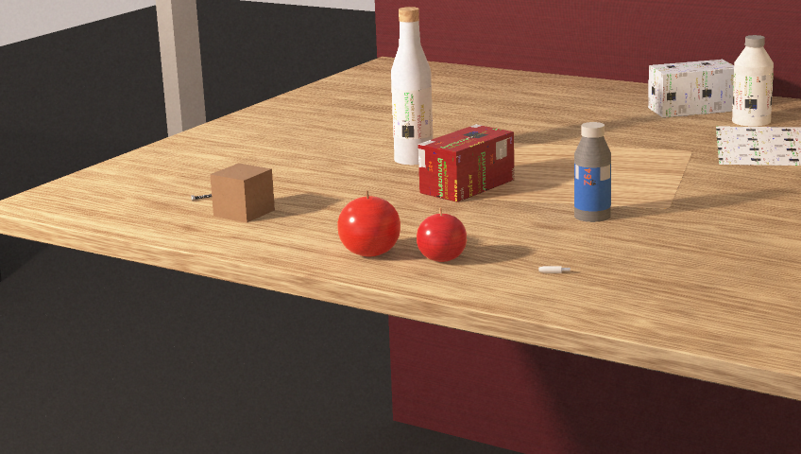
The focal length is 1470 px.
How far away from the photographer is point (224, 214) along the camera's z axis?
201.7 cm

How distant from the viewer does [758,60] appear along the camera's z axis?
232.7 cm

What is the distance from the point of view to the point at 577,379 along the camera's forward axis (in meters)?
2.920

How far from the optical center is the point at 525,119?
244.6 centimetres

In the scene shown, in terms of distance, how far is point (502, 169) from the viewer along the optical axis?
2105 millimetres

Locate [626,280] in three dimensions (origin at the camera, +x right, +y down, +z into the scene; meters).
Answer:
(0.268, 0.063, 1.745)

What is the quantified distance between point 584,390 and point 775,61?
779 millimetres

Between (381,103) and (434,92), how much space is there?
0.385 feet

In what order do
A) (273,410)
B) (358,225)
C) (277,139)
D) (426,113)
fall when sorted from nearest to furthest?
1. (358,225)
2. (426,113)
3. (277,139)
4. (273,410)

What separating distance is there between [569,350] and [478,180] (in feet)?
1.625

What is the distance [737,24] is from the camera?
2.525m

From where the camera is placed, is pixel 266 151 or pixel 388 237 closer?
pixel 388 237

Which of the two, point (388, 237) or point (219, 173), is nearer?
point (388, 237)

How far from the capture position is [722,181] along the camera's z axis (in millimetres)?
2092

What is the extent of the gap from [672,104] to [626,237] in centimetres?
59.7

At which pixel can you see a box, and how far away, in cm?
[690,88], 241.6 cm

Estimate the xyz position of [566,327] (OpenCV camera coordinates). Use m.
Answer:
(0.182, 0.110, 1.619)

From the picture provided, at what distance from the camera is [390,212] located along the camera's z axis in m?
1.829
